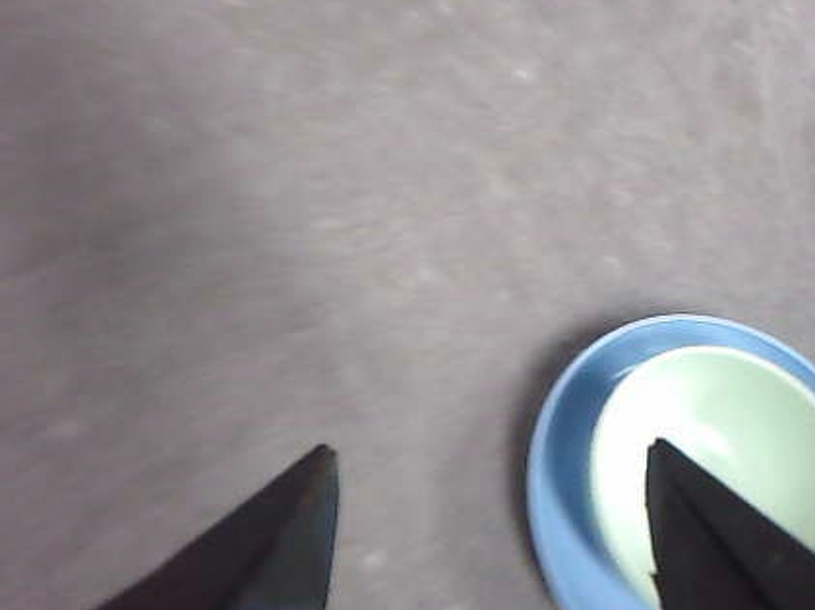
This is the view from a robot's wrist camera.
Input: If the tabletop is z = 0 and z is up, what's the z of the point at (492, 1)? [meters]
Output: 0.000 m
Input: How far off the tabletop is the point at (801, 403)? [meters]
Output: 0.055 m
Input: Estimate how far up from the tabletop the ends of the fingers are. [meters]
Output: 0.300 m
